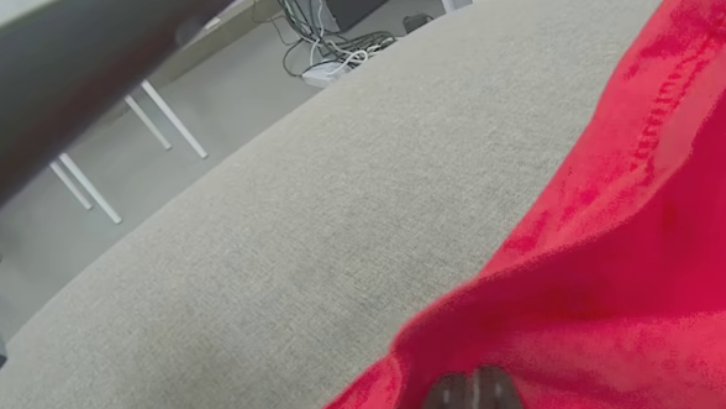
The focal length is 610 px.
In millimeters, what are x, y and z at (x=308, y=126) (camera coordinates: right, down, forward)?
(-36, -49, 432)

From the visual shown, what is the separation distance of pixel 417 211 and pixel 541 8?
0.217 meters

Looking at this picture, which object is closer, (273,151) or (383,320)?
(383,320)

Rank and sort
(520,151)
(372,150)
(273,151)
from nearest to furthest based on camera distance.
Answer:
1. (520,151)
2. (372,150)
3. (273,151)

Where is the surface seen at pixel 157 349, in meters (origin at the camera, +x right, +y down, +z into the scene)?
(-0.092, 0.065, 0.281)

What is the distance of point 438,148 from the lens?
286mm

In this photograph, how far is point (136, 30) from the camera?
12.4cm

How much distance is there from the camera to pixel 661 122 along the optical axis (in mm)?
121

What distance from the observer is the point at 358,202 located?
28.5 centimetres

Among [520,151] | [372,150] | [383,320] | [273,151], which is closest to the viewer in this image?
[383,320]

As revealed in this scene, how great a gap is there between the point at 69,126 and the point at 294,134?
1.027 ft

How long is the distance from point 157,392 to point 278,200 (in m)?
0.122

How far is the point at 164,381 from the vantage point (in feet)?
0.838

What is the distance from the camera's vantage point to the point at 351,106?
1.359ft

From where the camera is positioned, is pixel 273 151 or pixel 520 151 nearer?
pixel 520 151

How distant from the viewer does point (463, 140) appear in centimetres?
28.2

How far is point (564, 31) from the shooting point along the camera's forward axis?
13.43 inches

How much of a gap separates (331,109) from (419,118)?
0.380ft

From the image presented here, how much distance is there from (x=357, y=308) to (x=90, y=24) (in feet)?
0.407

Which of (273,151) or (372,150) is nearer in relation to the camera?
(372,150)

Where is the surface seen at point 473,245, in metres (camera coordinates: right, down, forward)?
(0.037, 0.013, 0.208)

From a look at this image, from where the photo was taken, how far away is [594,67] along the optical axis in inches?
11.03

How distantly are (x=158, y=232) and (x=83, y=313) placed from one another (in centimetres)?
6.7
